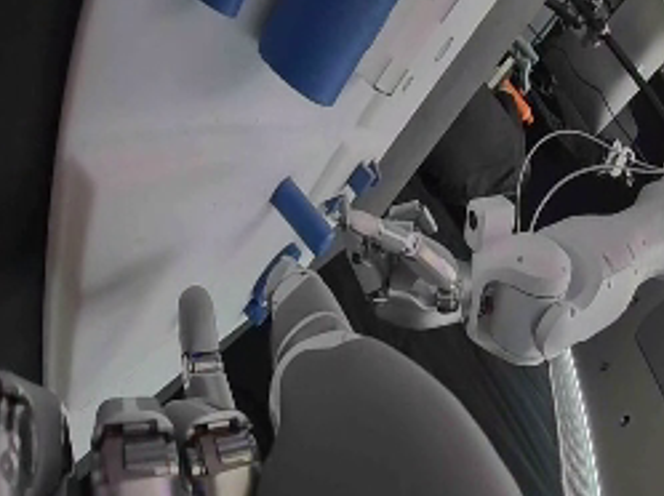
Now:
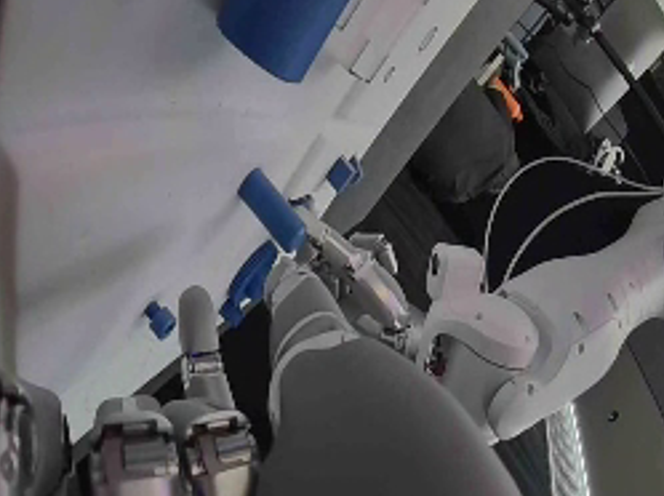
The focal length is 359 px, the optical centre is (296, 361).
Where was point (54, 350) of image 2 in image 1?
[104, 345]
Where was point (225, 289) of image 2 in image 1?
[249, 289]
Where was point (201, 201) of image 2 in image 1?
[239, 208]
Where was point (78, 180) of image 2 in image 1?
[140, 191]
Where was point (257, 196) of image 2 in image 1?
[286, 201]
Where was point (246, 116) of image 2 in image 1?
[279, 129]
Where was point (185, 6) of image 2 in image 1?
[232, 36]
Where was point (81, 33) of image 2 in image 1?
[146, 60]
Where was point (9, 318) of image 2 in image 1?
[68, 316]
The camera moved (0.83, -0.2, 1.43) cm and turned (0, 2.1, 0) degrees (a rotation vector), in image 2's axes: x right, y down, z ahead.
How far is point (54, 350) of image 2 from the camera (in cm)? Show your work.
Match in image 1: (104, 345)
Lens distortion: too large to triangulate
Depth by eye ≈ 12.2 cm
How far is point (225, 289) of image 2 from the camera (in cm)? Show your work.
Match in image 1: (249, 289)
Lens distortion: too large to triangulate
Depth by eye ≈ 30.9 cm
